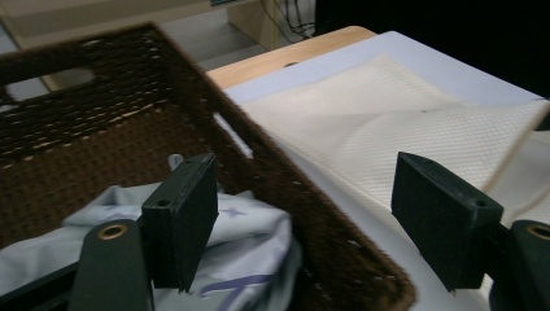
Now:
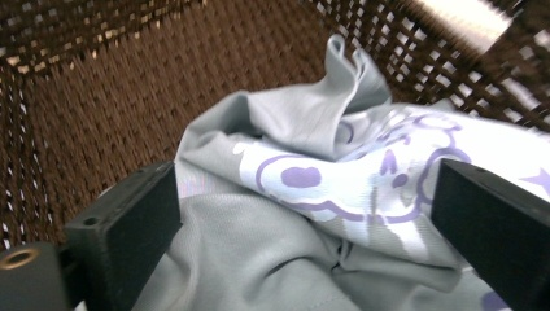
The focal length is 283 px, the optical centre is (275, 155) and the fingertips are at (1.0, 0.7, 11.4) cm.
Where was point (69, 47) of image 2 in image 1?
[8, 153]
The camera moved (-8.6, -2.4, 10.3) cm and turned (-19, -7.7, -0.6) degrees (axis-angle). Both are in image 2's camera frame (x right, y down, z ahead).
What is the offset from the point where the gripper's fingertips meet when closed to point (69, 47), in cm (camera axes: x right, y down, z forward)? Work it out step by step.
Same point in image 1: (8, 153)
Lens distortion: small, but the parallax is too slight for a reliable depth
Depth by eye ≈ 24.1 cm
Right of the camera ≈ -17.8 cm
Down from the camera ≈ -9.4 cm
Offset = (right, down, depth) - fingertips = (-17.8, -9.4, 24.1) - (1.0, 0.7, 11.4) = (-18.8, -10.1, 12.7) cm
Would the fingertips close on that exact spot? no
